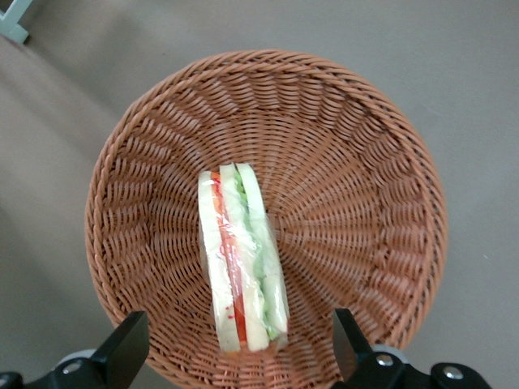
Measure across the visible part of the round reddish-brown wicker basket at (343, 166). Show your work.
True span ≈ 29.0 cm
Edge pixels: (86, 219), (445, 219)
Apparent span = 445 - 86 = 359 px
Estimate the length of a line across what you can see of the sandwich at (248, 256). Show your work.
True span ≈ 5.0 cm
Edge pixels: (207, 263), (277, 252)
Apparent span = sqrt((277 - 207)^2 + (263 - 252)^2) = 71 px
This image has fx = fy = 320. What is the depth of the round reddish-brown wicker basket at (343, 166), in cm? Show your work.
Depth = focal length * true span / apparent span = 320 * 29.0 / 359 = 25.8 cm
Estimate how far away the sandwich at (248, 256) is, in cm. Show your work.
Depth = focal length * true span / apparent span = 320 * 5.0 / 71 = 22.5 cm
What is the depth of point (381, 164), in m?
0.271
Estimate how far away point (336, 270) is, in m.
0.293
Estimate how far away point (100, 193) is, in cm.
25.7
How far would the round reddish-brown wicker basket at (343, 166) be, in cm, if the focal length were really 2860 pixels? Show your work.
Depth = focal length * true span / apparent span = 2860 * 29.0 / 359 = 231.0 cm
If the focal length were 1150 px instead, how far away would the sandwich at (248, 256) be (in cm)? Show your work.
Depth = focal length * true span / apparent span = 1150 * 5.0 / 71 = 81.0 cm
